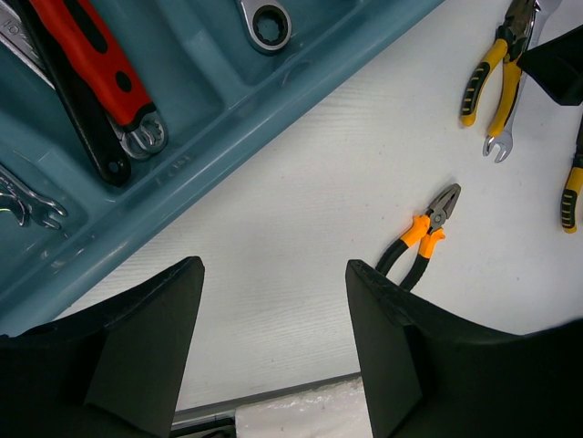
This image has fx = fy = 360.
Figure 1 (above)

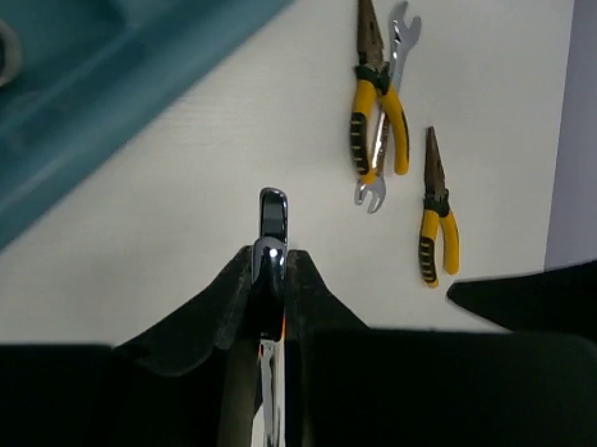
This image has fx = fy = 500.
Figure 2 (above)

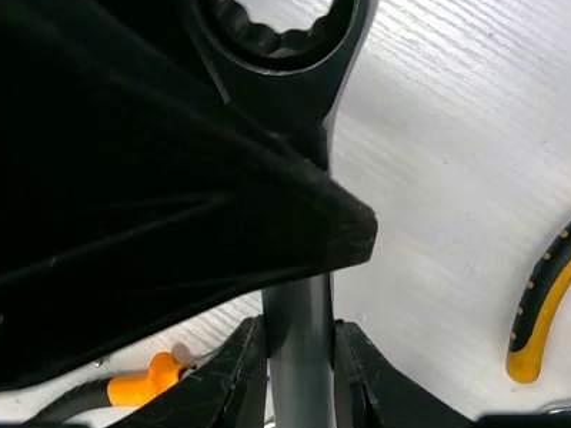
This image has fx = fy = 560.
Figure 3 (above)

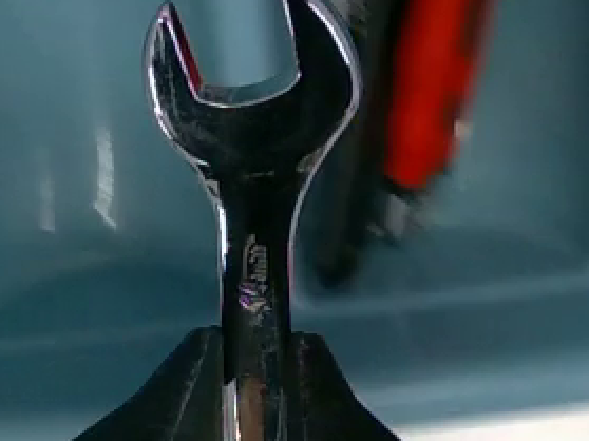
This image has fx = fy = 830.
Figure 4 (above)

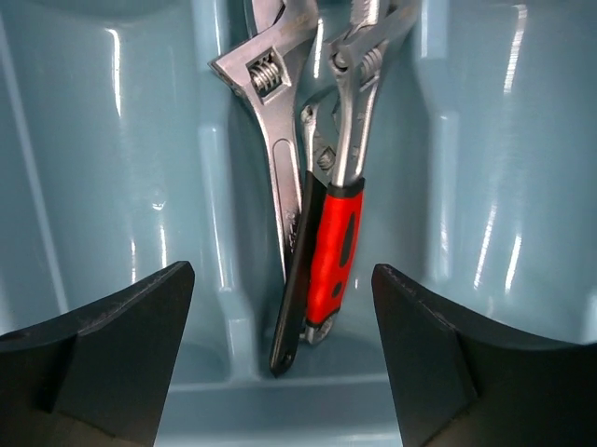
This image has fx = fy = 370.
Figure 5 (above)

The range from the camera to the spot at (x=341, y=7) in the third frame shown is 97 millimeters.
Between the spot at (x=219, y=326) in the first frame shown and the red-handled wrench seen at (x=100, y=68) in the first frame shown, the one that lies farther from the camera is the spot at (x=219, y=326) in the first frame shown.
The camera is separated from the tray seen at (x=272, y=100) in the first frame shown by 216 millimeters.
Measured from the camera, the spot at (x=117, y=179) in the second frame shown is 283 millimeters away.
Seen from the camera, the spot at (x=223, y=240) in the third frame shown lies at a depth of 100 millimeters.
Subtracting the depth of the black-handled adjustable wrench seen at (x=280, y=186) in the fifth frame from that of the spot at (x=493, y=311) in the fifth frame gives 56 millimeters.
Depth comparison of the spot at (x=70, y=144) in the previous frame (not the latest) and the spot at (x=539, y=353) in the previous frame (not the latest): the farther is the spot at (x=70, y=144) in the previous frame (not the latest).
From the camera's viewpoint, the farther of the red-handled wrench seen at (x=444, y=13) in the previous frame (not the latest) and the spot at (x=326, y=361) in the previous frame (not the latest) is the red-handled wrench seen at (x=444, y=13) in the previous frame (not the latest).
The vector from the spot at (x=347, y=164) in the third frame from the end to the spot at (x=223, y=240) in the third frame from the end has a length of 121 millimeters.
